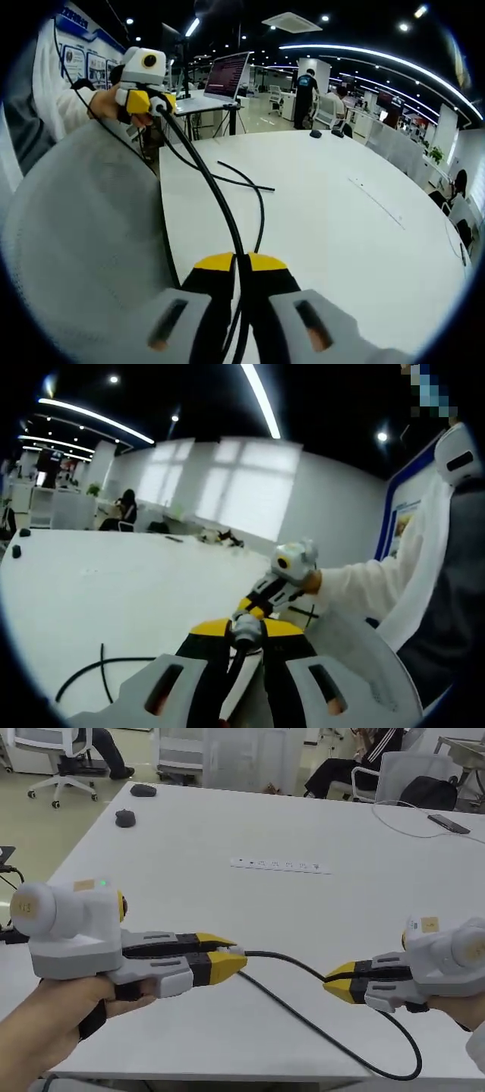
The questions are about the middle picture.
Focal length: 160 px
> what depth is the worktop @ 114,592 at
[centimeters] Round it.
approx. 36 centimeters
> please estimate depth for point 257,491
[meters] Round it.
approx. 2.54 meters
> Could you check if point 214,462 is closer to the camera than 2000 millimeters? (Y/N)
N
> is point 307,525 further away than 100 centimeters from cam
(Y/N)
Y
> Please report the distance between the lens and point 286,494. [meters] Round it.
approx. 2.40 meters
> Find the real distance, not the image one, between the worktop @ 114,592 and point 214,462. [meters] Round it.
approx. 2.97 meters
